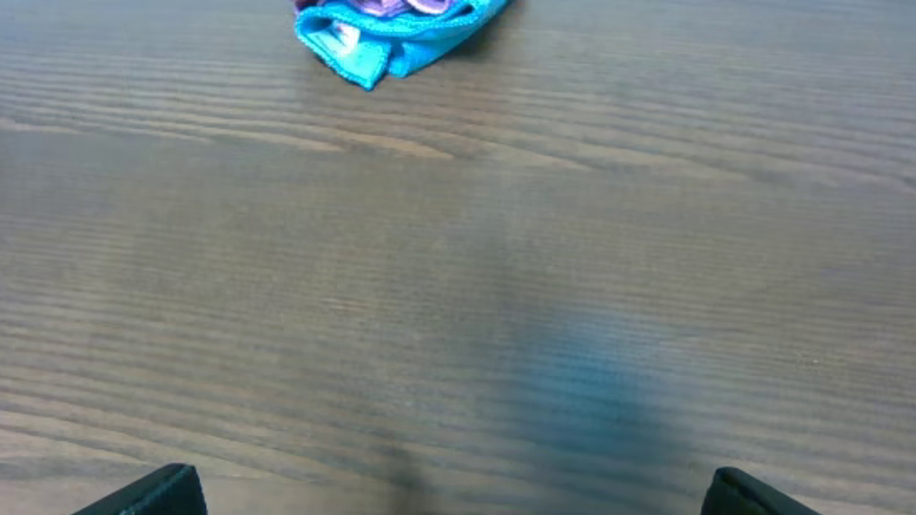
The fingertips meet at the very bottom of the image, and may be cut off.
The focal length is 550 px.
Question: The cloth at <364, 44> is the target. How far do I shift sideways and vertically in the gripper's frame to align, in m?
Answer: left: 0.050 meters, then up: 0.068 meters

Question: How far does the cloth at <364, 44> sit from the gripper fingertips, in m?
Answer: 0.302 meters

